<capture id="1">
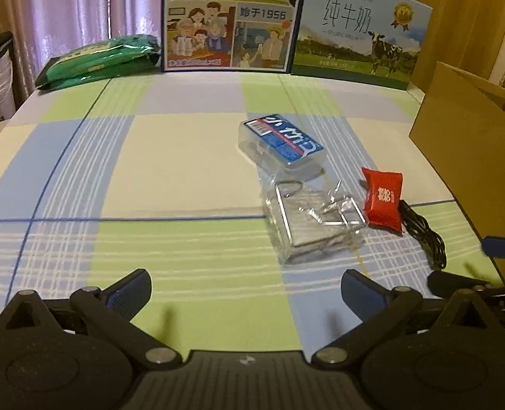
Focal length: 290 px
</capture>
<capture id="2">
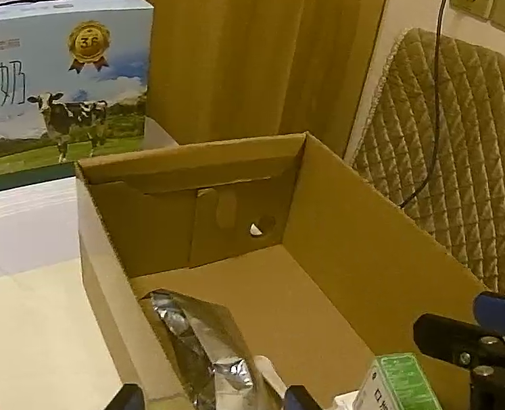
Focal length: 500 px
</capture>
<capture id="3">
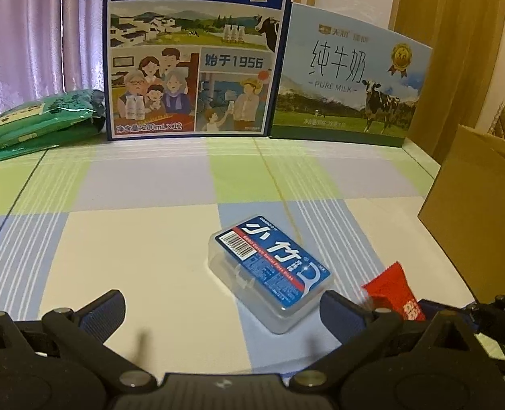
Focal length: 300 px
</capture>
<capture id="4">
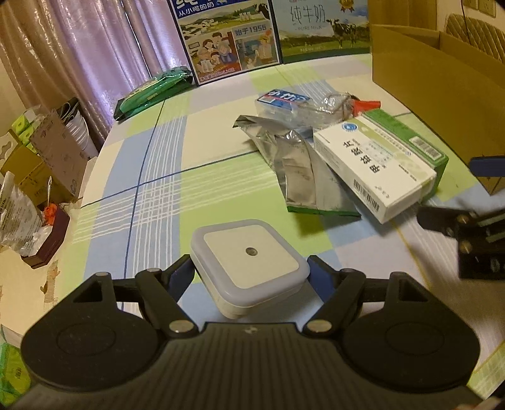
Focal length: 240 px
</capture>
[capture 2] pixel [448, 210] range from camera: 0.782 m
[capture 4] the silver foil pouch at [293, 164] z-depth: 0.206 m
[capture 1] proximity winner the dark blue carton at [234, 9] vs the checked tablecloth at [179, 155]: The checked tablecloth
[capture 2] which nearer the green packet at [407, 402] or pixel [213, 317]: The green packet at [407, 402]
